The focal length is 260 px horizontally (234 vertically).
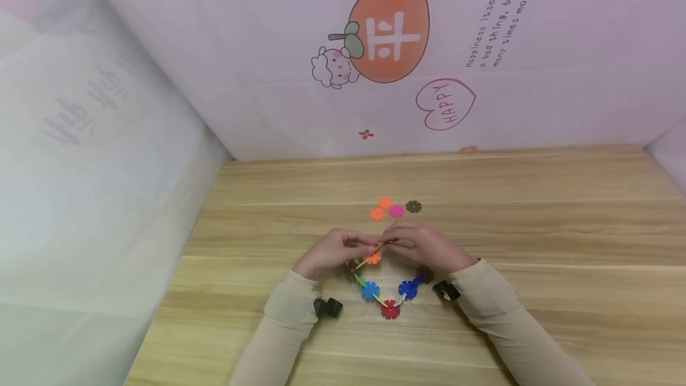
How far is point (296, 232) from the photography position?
55.2cm

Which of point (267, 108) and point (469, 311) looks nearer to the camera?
point (469, 311)

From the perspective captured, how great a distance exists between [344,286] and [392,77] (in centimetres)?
43.3

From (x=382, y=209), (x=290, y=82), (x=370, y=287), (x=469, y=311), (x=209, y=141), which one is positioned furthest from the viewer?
(x=209, y=141)

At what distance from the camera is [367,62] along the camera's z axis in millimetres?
438

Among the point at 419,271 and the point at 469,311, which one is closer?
the point at 469,311

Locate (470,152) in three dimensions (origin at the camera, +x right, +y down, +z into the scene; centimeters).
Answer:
(32.2, -10.7, 61.3)

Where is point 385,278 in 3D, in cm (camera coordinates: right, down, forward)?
(9.1, 17.7, 47.4)

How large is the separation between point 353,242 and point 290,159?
331mm

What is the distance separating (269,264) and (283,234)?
73 millimetres

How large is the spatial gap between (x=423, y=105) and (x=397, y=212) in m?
0.250

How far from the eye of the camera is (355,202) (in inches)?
22.60

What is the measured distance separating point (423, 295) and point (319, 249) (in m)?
0.206

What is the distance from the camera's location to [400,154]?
64.4 cm

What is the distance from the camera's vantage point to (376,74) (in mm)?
455

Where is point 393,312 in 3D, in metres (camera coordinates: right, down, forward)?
(0.096, 0.224, 0.428)

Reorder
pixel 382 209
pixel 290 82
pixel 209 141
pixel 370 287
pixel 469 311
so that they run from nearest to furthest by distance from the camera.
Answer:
1. pixel 469 311
2. pixel 370 287
3. pixel 290 82
4. pixel 382 209
5. pixel 209 141

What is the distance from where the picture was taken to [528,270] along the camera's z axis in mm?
446

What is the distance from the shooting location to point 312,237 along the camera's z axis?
54.5 centimetres

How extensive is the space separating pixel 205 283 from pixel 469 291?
1.563 feet

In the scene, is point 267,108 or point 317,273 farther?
point 267,108

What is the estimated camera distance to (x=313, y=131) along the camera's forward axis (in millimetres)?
594

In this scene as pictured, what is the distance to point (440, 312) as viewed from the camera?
430 millimetres
